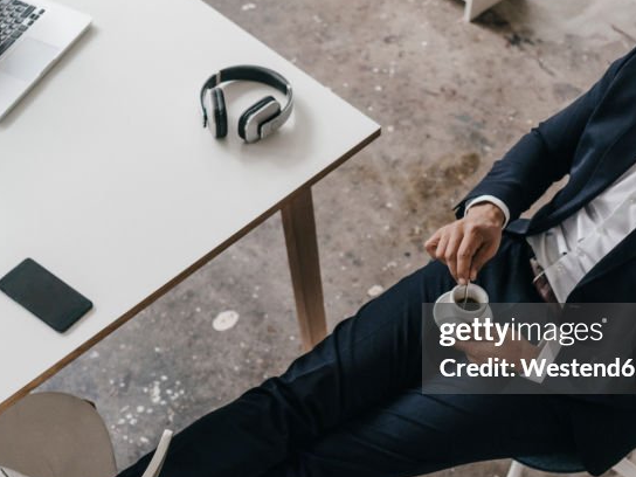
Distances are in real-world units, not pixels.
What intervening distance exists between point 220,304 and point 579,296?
105cm

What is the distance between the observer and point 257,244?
270 cm

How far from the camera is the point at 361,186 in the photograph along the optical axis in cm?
281

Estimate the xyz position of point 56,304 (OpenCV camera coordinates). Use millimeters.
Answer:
(-434, 109, 1656)

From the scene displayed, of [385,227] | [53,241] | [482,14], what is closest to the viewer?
[53,241]

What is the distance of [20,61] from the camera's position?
1.95 m

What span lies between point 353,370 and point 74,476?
1.78ft

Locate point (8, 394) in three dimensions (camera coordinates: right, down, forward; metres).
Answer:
(-0.49, 0.25, 1.58)

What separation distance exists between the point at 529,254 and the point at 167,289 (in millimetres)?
758

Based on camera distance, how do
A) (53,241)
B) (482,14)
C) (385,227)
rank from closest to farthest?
(53,241) < (385,227) < (482,14)

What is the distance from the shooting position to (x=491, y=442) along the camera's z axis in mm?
1836

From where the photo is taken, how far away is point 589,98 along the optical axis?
1927 millimetres

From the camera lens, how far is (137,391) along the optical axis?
244cm

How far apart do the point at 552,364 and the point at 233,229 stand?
64 centimetres

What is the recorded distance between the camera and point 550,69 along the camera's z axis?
10.1 feet

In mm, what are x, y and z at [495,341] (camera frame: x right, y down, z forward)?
(326, 190, 1848)

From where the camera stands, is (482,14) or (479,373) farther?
(482,14)

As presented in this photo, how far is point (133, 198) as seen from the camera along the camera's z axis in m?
1.79

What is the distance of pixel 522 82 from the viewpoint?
9.98ft

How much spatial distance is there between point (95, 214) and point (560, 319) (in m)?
0.89

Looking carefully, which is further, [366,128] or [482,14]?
[482,14]

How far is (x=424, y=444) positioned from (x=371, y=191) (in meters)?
1.09
